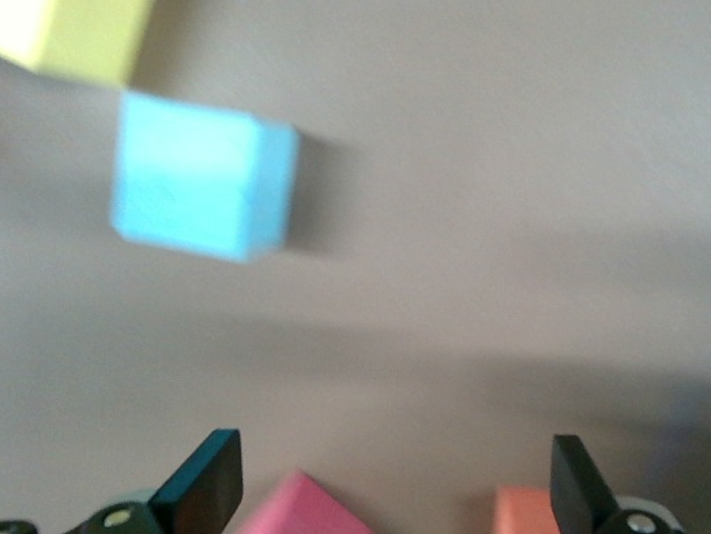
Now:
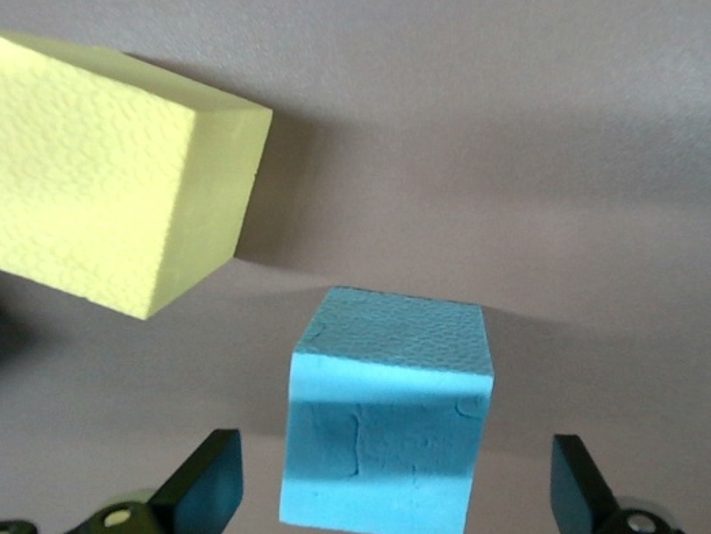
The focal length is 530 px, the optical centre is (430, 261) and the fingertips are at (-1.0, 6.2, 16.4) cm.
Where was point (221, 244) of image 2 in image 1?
[100, 64]
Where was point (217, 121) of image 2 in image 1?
out of view
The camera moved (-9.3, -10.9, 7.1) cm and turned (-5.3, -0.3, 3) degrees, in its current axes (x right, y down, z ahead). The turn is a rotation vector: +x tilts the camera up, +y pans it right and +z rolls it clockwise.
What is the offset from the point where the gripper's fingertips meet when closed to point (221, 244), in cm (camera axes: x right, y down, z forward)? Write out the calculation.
Same point in image 1: (100, 64)
Lens distortion: small
Without the rotation = (100, 64) rotated by (5.3, 0.3, -3) degrees = (80, 25)
Disparity in y = 25 − 244 = -219 px
Pixels from centre = 25 − 261 = -236 px
Depth = (focal length × move down − pixels from centre × move ahead) / disparity = (530 × (-10.9) − (-236) × 7.1) / (-219) = (-5777 − (-1675.6)) / (-219) = -4101.4 / (-219) = 18.7 cm
Right of the camera = (x − centre x) × depth / focal length = (221 − 430) × 18.7 / 530 = -7.4 cm
Down from the camera = (y − centre y) × depth / focal length = (244 − 261) × 18.7 / 530 = -0.6 cm
From the fingertips = (right, down, depth) − fingertips = (-7.4, -0.6, 18.7) − (-1.0, 6.2, 16.4) = (-6.4, -6.8, 2.3) cm
Is that point where the fingertips would close? no
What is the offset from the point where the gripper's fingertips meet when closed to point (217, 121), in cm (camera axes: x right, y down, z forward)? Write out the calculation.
Same point in image 1: out of view, so can't triangulate
Depth ≈ 14.5 cm
Right of the camera = (x − centre x) × depth / focal length = (217 − 430) × 14.5 / 530 = -5.8 cm
Down from the camera = (y − centre y) × depth / focal length = (121 − 261) × 14.5 / 530 = -3.8 cm
From the fingertips = (right, down, depth) − fingertips = (-5.8, -3.8, 14.5) − (-1.0, 6.2, 16.4) = (-4.8, -10.0, -1.9) cm
Is that point where the fingertips would close? no
